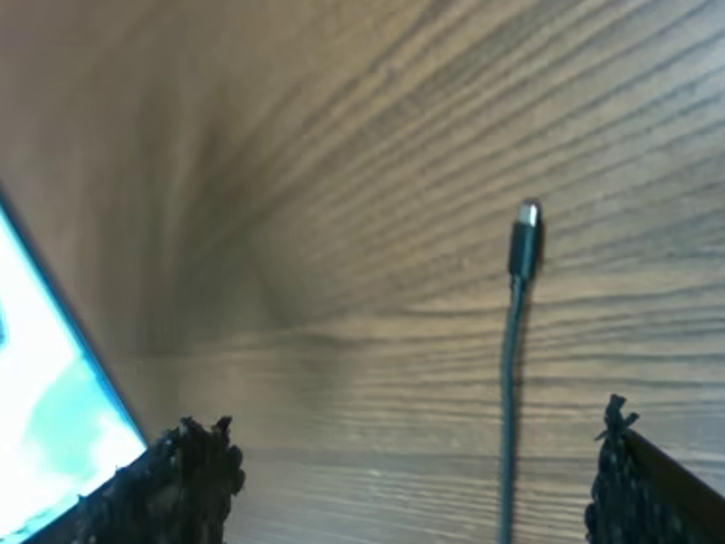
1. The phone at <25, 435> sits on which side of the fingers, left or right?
left
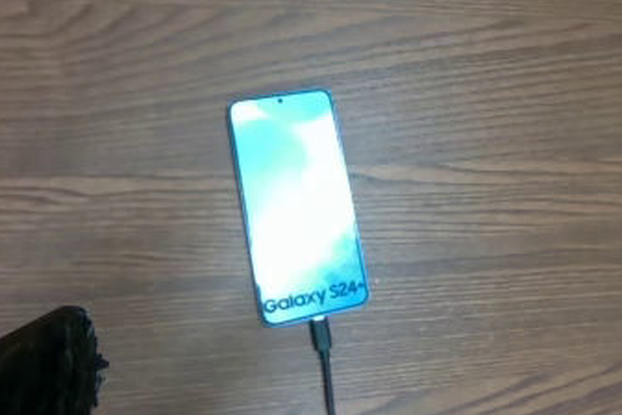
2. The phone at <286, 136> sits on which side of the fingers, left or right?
left
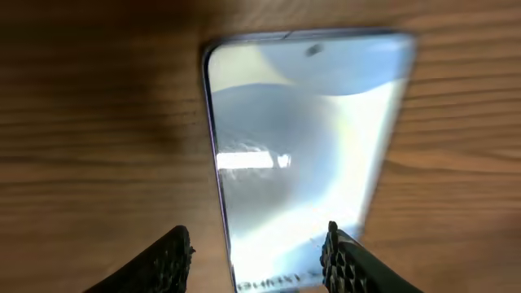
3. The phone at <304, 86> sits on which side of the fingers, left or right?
right
